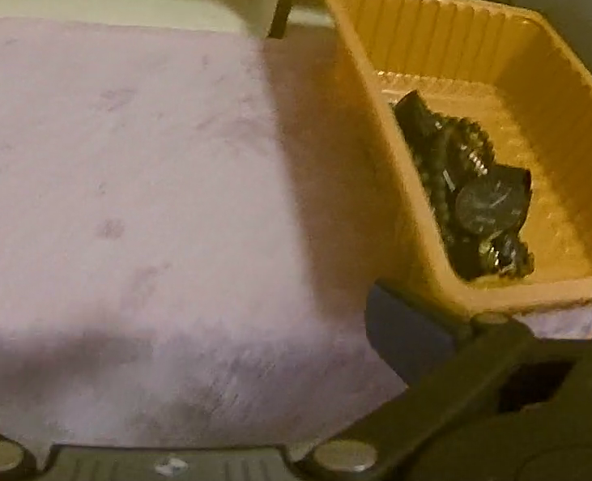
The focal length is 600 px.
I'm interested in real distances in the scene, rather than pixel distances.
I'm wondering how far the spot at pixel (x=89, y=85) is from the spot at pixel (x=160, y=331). 6.9 inches
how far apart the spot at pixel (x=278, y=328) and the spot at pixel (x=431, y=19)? 10.8 inches
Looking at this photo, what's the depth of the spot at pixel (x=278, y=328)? 11.3 inches
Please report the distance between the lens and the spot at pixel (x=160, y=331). 10.6 inches
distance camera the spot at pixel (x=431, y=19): 17.0 inches
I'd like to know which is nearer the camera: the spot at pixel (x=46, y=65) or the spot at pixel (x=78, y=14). the spot at pixel (x=46, y=65)
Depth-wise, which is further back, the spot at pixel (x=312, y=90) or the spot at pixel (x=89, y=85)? the spot at pixel (x=312, y=90)
